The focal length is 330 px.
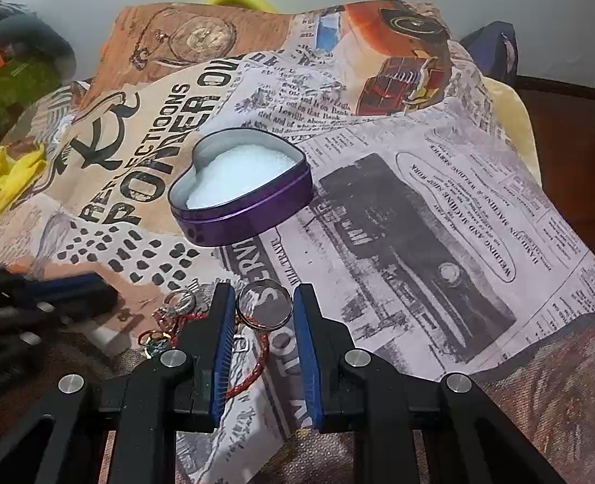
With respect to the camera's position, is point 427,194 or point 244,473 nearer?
point 244,473

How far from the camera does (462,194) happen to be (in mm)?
219

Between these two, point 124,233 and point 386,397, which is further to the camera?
point 124,233

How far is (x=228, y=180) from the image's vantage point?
9.40 inches

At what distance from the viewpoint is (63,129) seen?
56.5 centimetres

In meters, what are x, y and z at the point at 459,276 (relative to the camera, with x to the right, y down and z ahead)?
(0.096, 0.021, 0.180)

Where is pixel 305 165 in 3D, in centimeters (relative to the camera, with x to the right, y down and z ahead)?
(0.6, -5.2, 22.2)

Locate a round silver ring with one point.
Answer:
[265,305]

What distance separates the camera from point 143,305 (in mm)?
197

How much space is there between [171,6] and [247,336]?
0.715m

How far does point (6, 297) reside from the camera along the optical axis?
133mm

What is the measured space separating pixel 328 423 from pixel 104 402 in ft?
0.172

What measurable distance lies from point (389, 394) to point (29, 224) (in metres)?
0.292

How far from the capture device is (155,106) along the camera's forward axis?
1.124 ft

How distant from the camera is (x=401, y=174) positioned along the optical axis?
24.2cm

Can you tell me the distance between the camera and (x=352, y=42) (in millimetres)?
513

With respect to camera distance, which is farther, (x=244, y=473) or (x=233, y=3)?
(x=233, y=3)

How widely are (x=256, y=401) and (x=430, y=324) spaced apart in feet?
0.313
